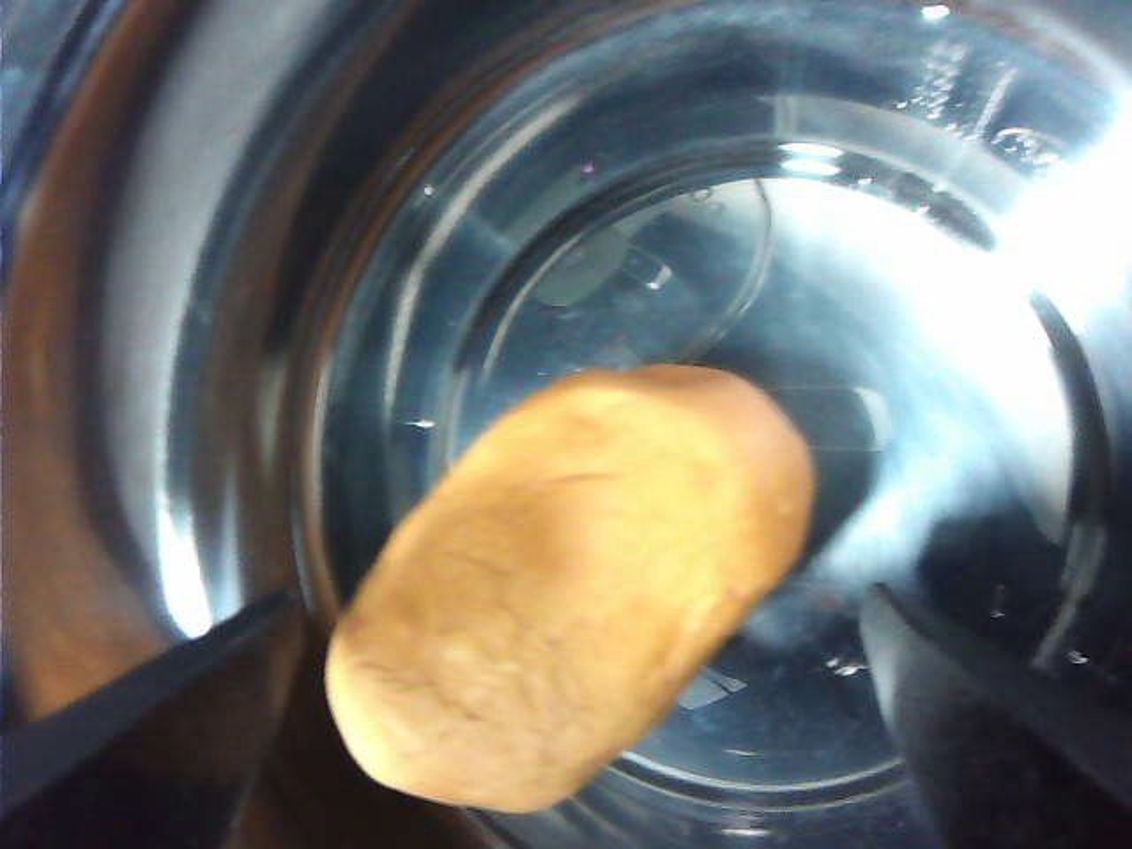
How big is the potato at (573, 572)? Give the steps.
True size ≈ 7.8 cm
Edge pixels: (384, 784), (747, 380)
Apparent size = √((747 − 384)² + (784 − 380)²) = 543 px
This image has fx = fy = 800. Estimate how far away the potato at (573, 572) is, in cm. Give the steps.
Distance = focal length × true size / apparent size = 800 × 7.8 / 543 = 11.5 cm
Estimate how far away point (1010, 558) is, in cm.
14.4
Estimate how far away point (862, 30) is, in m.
0.129
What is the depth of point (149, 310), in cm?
14.5
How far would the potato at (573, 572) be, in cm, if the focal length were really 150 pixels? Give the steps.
Distance = focal length × true size / apparent size = 150 × 7.8 / 543 = 2.2 cm
